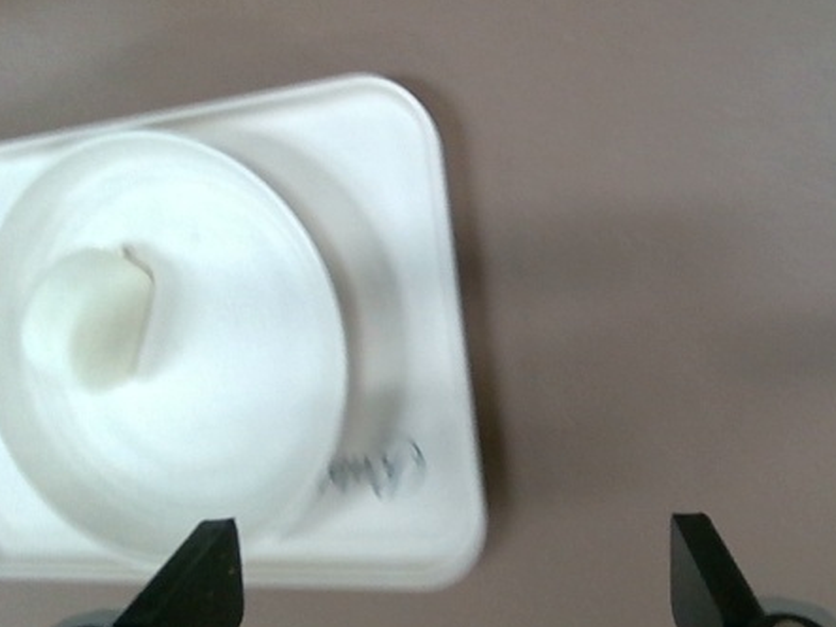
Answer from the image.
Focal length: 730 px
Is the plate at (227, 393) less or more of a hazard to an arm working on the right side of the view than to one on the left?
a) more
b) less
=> b
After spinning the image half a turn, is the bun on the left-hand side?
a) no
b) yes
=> a
